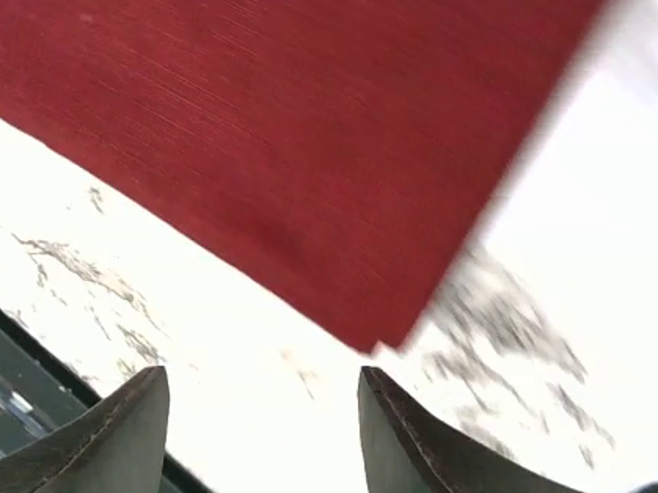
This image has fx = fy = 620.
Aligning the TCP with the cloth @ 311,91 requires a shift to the right.
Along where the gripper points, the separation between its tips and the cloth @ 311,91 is 8.8 centimetres.
